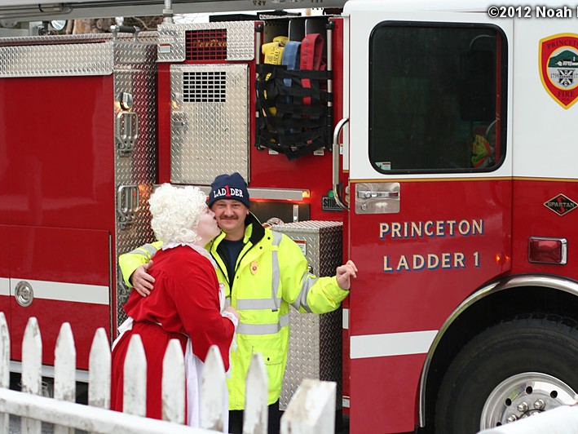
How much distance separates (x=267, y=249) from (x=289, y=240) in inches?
7.5

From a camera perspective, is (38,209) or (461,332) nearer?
(461,332)

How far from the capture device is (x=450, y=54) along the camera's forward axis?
9663mm

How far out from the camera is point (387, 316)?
31.5 ft

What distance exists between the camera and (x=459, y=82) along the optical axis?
973 cm

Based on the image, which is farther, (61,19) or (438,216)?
(61,19)

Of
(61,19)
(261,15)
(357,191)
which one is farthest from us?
(61,19)

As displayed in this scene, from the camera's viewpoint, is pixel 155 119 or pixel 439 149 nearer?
pixel 439 149

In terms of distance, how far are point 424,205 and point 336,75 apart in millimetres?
1265

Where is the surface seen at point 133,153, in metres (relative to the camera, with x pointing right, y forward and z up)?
(-0.90, 11.84, 0.36)

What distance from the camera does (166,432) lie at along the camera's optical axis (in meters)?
5.83

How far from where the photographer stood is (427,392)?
34.4 ft

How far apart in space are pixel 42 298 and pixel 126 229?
79 cm

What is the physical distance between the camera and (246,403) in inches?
216

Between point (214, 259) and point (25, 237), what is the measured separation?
3120 millimetres

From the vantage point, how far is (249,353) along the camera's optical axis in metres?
9.25

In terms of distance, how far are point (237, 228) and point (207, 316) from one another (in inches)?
63.5

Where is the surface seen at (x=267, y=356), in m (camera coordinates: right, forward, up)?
(-0.10, 9.26, -0.63)

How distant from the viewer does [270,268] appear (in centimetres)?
930

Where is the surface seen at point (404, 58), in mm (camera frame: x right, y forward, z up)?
(538, 9522, 737)

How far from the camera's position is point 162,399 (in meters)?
5.93

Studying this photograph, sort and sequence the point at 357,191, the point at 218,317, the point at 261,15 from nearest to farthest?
the point at 218,317 → the point at 357,191 → the point at 261,15

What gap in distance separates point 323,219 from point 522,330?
1.64 m
